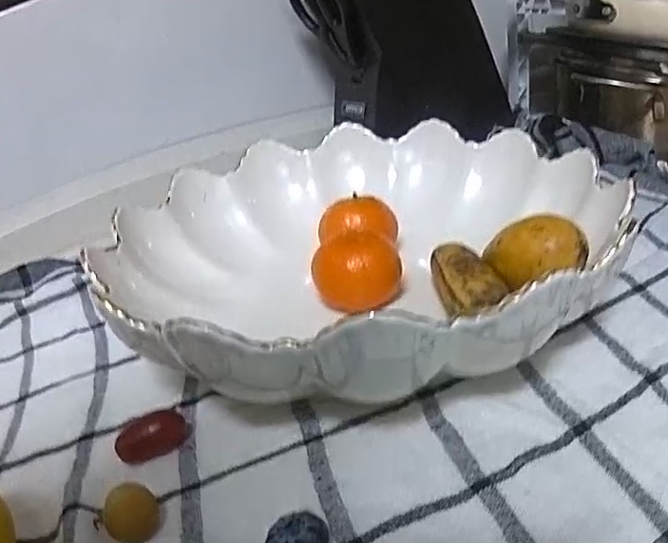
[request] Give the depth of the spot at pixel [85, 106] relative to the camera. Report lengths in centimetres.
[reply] Around 51.1 cm.
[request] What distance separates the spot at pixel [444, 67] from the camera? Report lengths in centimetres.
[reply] Somewhere near 50.5 cm.
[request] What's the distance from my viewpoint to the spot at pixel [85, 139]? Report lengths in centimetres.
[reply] Close to 52.3 cm.
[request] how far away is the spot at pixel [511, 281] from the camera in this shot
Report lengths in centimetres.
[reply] That's 27.2 cm.
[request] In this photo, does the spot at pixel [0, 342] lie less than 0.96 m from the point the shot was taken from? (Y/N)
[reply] Y.
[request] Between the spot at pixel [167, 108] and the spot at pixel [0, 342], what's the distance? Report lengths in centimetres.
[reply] approx 27.1 cm
